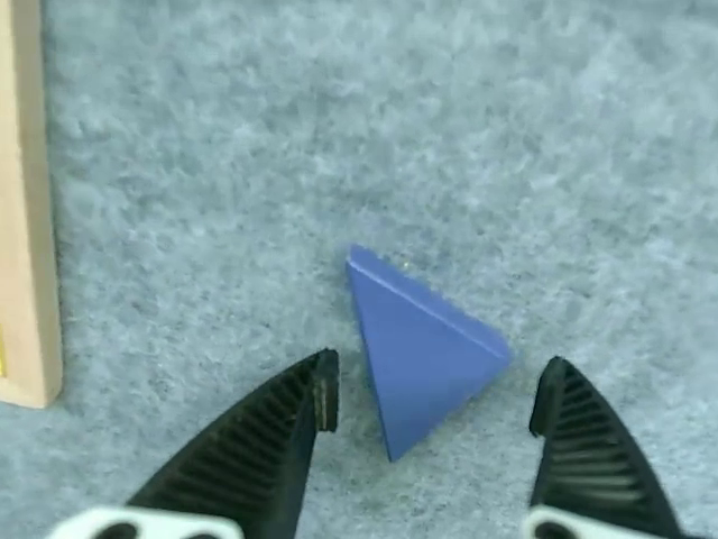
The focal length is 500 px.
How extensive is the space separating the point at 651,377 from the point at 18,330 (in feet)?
0.509

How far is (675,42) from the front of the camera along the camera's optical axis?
9.2cm

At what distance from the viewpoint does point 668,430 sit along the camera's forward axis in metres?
0.141

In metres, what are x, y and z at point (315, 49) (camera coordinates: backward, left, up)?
(-0.094, 0.010, 0.041)

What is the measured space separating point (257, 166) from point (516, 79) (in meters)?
0.054

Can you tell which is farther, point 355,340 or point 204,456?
point 355,340

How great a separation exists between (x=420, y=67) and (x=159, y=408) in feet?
0.368

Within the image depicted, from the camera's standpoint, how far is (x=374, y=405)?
13.9cm

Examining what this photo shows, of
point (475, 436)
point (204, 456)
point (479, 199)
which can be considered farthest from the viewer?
point (475, 436)

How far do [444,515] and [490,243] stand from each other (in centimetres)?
9.8

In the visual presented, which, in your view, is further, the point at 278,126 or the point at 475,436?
the point at 475,436

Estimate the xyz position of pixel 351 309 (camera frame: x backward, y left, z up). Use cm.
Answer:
(-12.2, 0.5, -1.0)

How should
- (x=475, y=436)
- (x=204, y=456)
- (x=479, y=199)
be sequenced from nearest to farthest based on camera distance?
(x=204, y=456) < (x=479, y=199) < (x=475, y=436)

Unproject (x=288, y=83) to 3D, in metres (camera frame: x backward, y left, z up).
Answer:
(-0.097, 0.016, 0.036)

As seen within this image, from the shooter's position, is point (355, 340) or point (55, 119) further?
point (355, 340)

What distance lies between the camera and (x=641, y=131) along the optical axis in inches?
3.93

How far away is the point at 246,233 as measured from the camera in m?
0.113

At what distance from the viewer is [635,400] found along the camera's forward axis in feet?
0.444

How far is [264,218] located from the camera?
111mm

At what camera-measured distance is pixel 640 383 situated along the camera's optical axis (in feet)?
0.434

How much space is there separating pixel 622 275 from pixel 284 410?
81 millimetres

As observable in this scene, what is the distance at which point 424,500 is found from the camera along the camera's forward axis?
158 mm

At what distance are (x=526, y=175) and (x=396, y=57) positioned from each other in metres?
0.035
